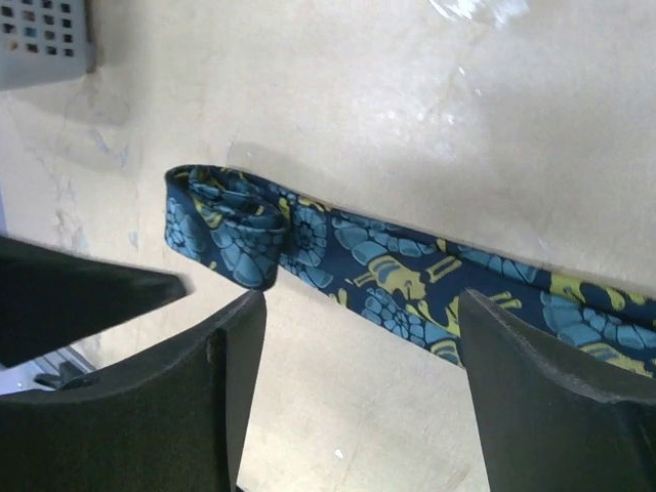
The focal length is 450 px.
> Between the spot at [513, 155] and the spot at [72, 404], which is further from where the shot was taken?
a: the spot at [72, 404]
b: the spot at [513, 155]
b
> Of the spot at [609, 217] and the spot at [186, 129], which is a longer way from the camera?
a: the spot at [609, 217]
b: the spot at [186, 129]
b
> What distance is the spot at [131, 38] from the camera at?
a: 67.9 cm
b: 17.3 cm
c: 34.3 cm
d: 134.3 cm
c
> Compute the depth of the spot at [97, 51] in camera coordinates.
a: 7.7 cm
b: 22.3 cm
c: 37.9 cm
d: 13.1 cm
c
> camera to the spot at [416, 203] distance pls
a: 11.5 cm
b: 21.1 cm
b
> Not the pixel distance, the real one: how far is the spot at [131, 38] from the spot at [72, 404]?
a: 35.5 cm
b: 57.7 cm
a
